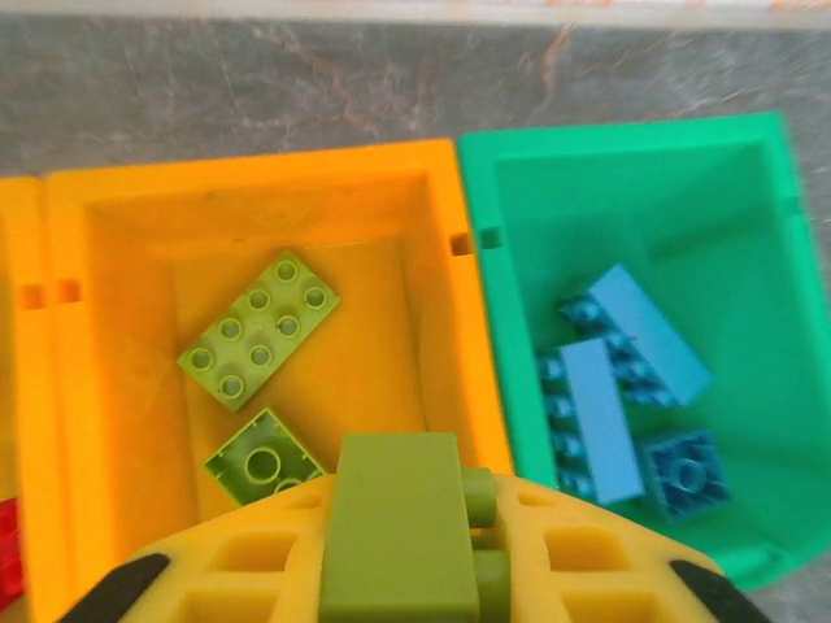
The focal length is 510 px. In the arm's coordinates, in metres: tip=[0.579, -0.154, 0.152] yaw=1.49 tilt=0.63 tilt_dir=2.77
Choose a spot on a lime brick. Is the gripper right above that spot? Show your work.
Lime brick: pixel (392, 531)
Spot straight below the gripper: (415, 501)
Error right in the image ~ -0.008 m
Error up in the image ~ 0.001 m
Image right, in the arm's axes = (cos(yaw), sin(yaw)) = (cos(1.49), sin(1.49)) = (0.081, 0.997)
Image up, in the arm's axes = (-sin(yaw), cos(yaw)) = (-0.997, 0.081)
Move = error right * image right + error up * image up = -0.008 * (0.081, 0.997) + 0.001 * (-0.997, 0.081) = (-0.002, -0.008) m
New position = tip + move = (0.579, -0.154) + (-0.002, -0.008) = (0.577, -0.162) m
Distance to move = sqrt((-0.002)**2 + (-0.008)**2) = 0.008 m
Lined up (within 0.02 m)? 0.008 < 0.02, so yes
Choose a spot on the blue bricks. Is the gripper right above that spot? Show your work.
Blue bricks: pixel (638, 338)
Spot straight below the gripper: (415, 501)
Error right in the image ~ 0.111 m
Error up in the image ~ 0.040 m
Image right, in the arm's axes = (cos(yaw), sin(yaw)) = (cos(1.49), sin(1.49)) = (0.081, 0.997)
Image up, in the arm's axes = (-sin(yaw), cos(yaw)) = (-0.997, 0.081)
Move = error right * image right + error up * image up = 0.111 * (0.081, 0.997) + 0.040 * (-0.997, 0.081) = (-0.031, 0.114) m
New position = tip + move = (0.579, -0.154) + (-0.031, 0.114) = (0.548, -0.040) m
Distance to move = sqrt((-0.031)**2 + 0.114**2) = 0.118 m
Lined up (within 0.02 m)? 0.118 >= 0.02, so no
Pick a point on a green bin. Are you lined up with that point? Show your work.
Green bin: pixel (625, 135)
Spot straight below the gripper: (415, 501)
Error right in the image ~ 0.083 m
Error up in the image ~ 0.103 m
Image right, in the arm's axes = (cos(yaw), sin(yaw)) = (cos(1.49), sin(1.49)) = (0.081, 0.997)
Image up, in the arm's axes = (-sin(yaw), cos(yaw)) = (-0.997, 0.081)
Move = error right * image right + error up * image up = 0.083 * (0.081, 0.997) + 0.103 * (-0.997, 0.081) = (-0.096, 0.091) m
New position = tip + move = (0.579, -0.154) + (-0.096, 0.091) = (0.483, -0.063) m
Distance to move = sqrt((-0.096)**2 + 0.091**2) = 0.132 m
Lined up (within 0.02 m)? 0.132 >= 0.02, so no
